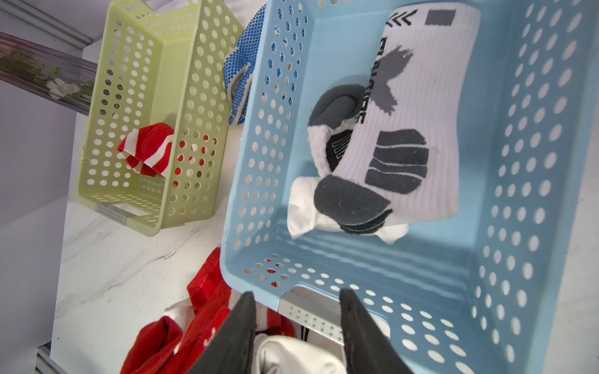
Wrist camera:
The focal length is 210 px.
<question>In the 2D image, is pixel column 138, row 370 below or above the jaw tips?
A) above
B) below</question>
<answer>B) below</answer>
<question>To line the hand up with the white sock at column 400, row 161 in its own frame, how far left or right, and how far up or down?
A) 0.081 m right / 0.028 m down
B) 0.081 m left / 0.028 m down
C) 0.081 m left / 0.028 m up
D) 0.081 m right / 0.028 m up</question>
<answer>D) 0.081 m right / 0.028 m up</answer>
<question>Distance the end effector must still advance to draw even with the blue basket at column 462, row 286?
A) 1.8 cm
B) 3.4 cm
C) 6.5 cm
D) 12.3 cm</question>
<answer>C) 6.5 cm</answer>
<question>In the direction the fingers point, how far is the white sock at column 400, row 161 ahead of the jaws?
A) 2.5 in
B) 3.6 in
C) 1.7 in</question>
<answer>B) 3.6 in</answer>
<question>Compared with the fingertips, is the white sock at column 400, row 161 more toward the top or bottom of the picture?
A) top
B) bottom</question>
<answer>A) top</answer>
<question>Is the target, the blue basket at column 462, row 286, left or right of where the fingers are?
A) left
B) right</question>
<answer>B) right</answer>
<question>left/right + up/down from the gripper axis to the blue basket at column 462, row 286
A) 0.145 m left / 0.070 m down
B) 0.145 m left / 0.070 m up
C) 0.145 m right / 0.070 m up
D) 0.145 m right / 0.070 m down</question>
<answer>D) 0.145 m right / 0.070 m down</answer>
